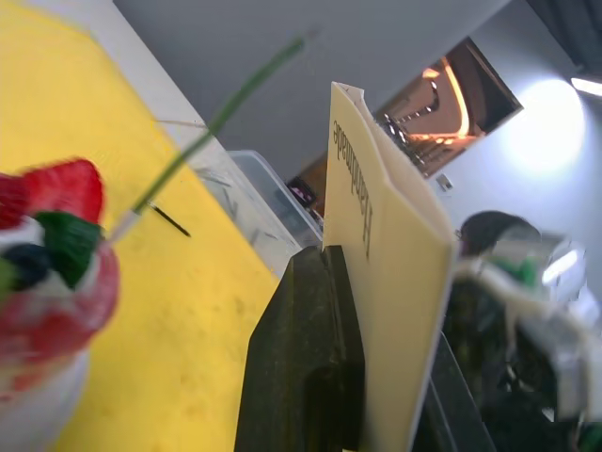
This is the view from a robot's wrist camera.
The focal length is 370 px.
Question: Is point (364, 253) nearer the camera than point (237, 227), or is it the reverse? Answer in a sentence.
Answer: Looking at point (364, 253) and point (237, 227), what sits nearer the lens is point (364, 253).

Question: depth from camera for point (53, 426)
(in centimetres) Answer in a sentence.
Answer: Measured from the camera, point (53, 426) is 15.5 centimeters away.

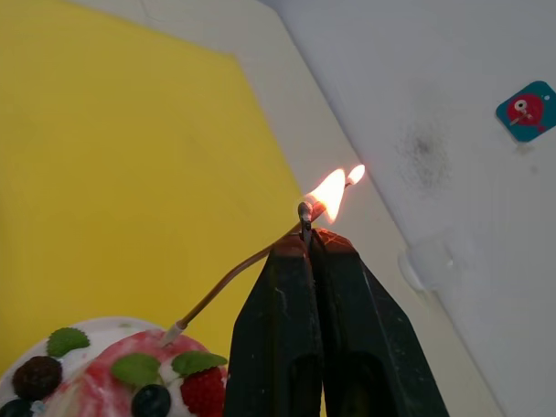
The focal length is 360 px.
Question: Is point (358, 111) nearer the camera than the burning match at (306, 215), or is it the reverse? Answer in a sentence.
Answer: Looking at point (358, 111) and the burning match at (306, 215), what sits nearer the lens is the burning match at (306, 215).

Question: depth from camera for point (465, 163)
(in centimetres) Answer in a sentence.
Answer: Measured from the camera, point (465, 163) is 58.8 centimeters away.

